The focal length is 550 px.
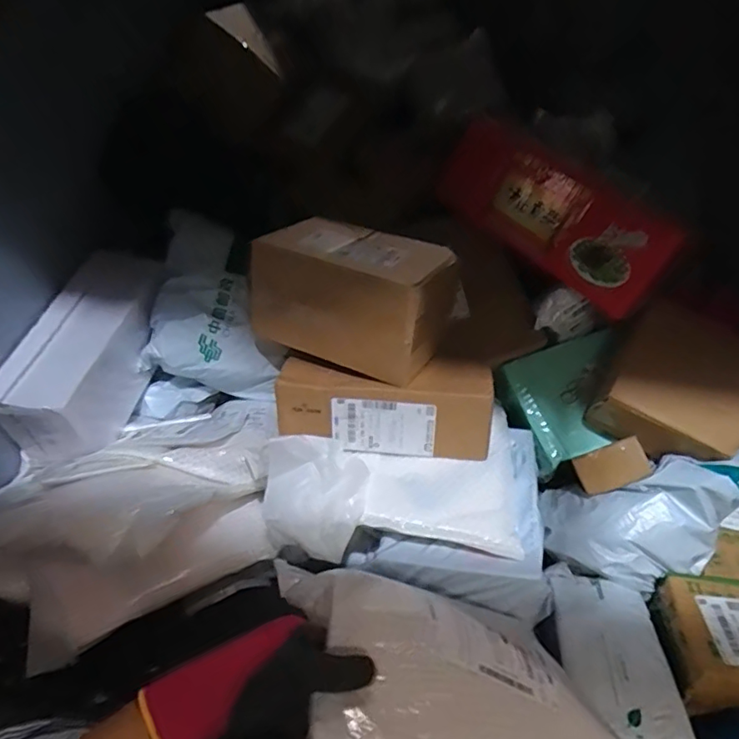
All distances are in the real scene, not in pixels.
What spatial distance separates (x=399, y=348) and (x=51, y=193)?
71.5cm

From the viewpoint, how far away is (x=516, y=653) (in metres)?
0.51

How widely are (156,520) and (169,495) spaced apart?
0.105 ft

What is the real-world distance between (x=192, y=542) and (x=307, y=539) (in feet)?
0.44

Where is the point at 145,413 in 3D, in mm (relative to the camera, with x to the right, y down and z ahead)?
(-325, 64, 792)

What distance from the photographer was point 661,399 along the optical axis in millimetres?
689

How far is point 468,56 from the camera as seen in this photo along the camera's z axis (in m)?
1.00

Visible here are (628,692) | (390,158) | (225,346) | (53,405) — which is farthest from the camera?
(390,158)

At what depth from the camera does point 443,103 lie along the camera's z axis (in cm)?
98.2

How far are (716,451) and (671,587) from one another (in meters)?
0.17

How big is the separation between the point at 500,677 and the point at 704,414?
1.403 feet

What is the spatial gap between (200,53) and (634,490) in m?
0.76

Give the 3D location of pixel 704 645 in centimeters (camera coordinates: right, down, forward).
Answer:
(34.7, 28.5, 56.4)

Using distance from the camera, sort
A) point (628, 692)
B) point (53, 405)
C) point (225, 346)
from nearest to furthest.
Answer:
1. point (628, 692)
2. point (53, 405)
3. point (225, 346)

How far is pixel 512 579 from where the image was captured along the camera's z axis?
586mm

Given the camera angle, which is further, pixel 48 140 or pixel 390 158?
pixel 390 158

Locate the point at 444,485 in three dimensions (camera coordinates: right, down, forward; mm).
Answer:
(90, 138, 649)

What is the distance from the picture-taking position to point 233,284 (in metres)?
0.75

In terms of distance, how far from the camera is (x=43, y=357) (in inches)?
25.31

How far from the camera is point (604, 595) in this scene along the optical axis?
0.63 m

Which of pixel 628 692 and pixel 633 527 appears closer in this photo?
pixel 628 692

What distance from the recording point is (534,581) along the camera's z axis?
0.58 meters

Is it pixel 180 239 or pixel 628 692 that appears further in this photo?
pixel 180 239
